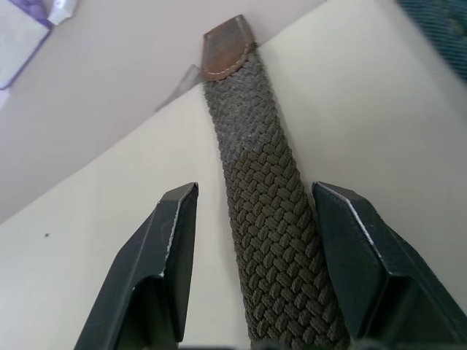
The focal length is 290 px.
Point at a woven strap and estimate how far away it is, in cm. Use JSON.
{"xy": [289, 297], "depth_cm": 8.0}
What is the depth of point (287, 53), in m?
0.129
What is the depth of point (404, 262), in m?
0.060
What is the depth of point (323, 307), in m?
0.077
